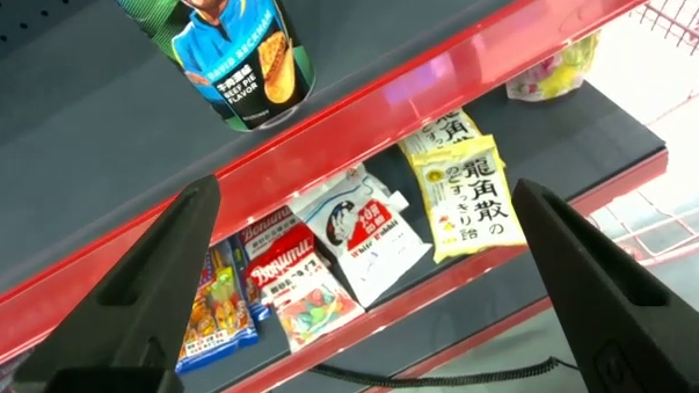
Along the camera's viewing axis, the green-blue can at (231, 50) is 178 mm out.
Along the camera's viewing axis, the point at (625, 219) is 988 mm out.
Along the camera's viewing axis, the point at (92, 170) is 256 mm out.
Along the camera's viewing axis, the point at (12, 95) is 350 mm out.
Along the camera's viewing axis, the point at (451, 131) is 657 mm out.
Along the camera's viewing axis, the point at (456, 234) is 572 mm out.
